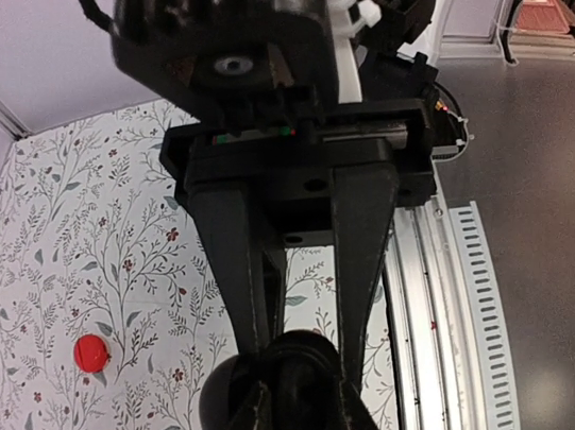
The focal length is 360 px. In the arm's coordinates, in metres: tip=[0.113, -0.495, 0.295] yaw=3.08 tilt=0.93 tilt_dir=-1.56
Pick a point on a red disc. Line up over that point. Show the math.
Red disc: at (92, 357)
Spot straight below the gripper: (302, 394)
Gap right in the image ≈ -0.287 m
Gap up in the image ≈ 0.016 m
Image right, in the arm's axes = (cos(yaw), sin(yaw)) = (cos(3.08), sin(3.08)) = (-0.998, 0.062)
Image up, in the arm's axes = (-sin(yaw), cos(yaw)) = (-0.062, -0.998)
Move = gap right × image right + gap up × image up = -0.287 × (-0.998, 0.062) + 0.016 × (-0.062, -0.998) = (0.285, -0.034) m
Target = tip + move = (0.113, -0.495) + (0.285, -0.034) = (0.398, -0.529) m
Length of the move = √(0.285² + (-0.034)²) = 0.287 m
Lined up to begin with (within 0.02 m)? 0.287 ≥ 0.02, so no
